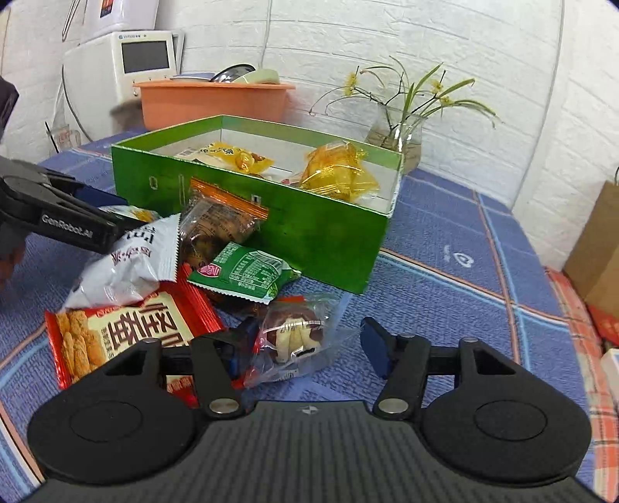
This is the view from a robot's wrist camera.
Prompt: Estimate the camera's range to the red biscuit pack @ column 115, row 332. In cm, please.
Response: ~12.0 centimeters

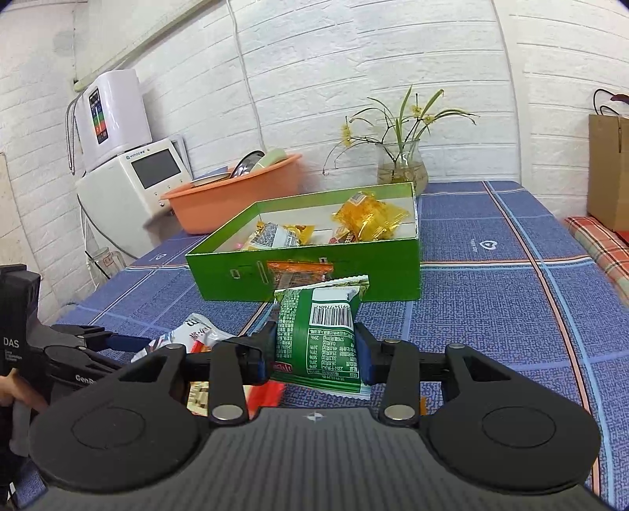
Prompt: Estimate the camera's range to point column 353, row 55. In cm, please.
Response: ~57.3 centimeters

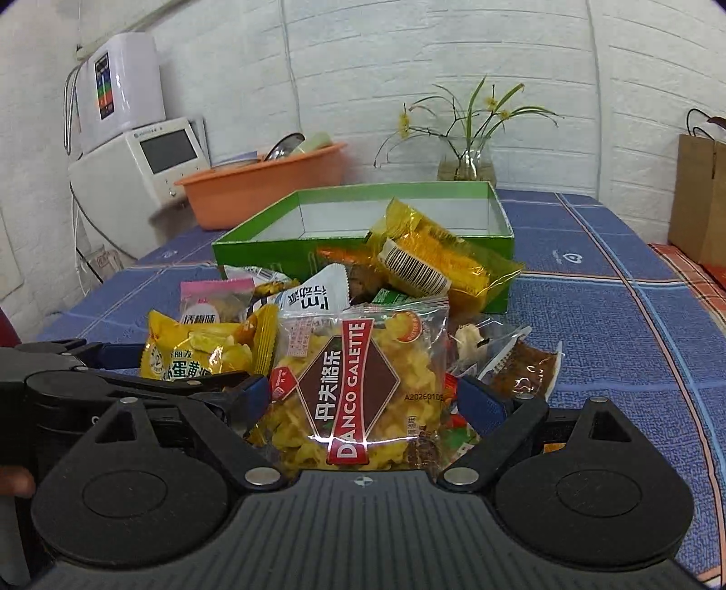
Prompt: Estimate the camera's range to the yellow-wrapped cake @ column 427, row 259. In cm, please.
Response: ~21.2 centimeters

